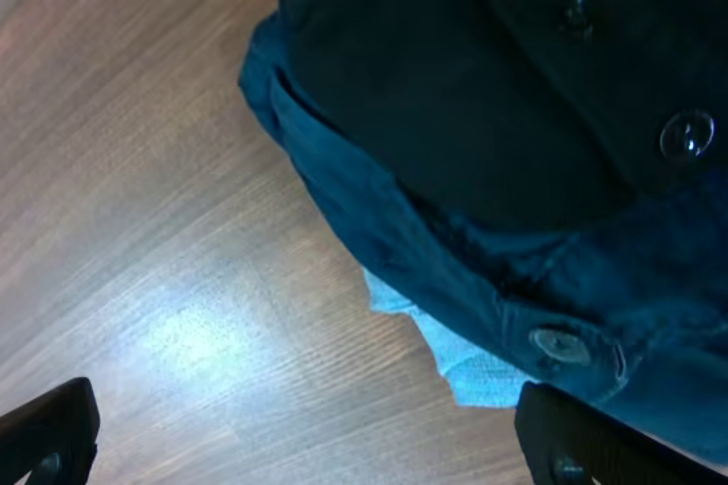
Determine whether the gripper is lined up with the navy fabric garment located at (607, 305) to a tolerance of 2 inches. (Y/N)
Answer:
N
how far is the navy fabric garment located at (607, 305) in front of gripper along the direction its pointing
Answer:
around 3.6 centimeters
